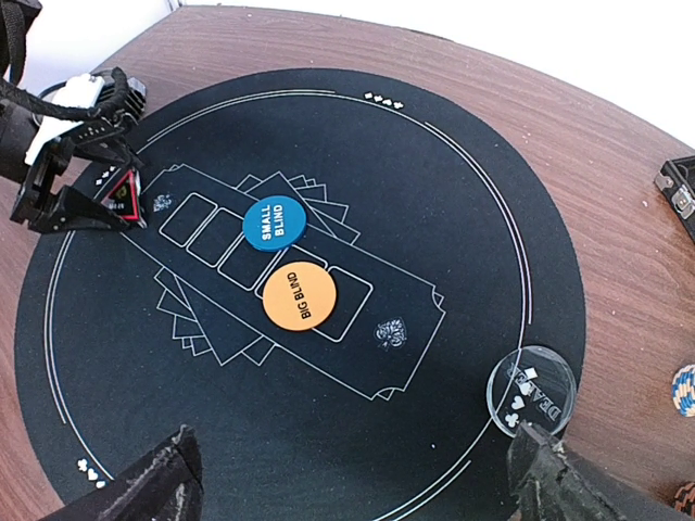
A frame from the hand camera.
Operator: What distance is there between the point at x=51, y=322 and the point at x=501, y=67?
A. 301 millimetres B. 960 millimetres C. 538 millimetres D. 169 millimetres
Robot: C.
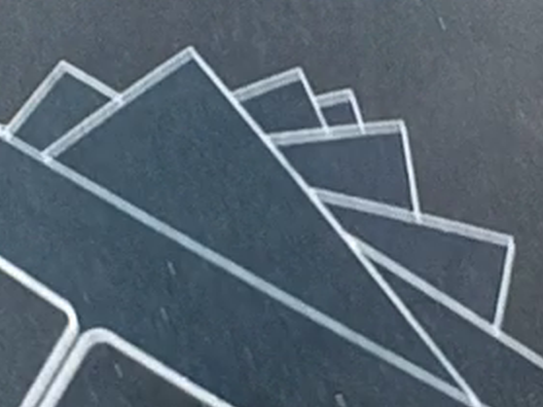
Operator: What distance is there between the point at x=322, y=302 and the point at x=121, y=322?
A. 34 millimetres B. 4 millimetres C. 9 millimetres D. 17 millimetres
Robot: A.
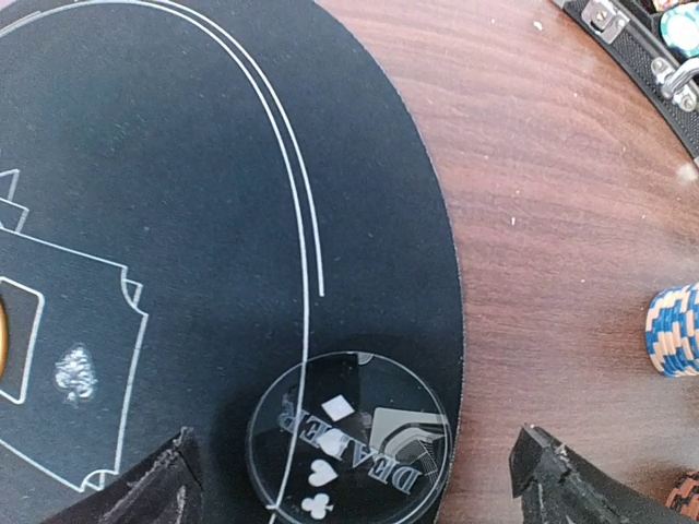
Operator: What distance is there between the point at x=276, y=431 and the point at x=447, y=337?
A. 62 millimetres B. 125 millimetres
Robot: A.
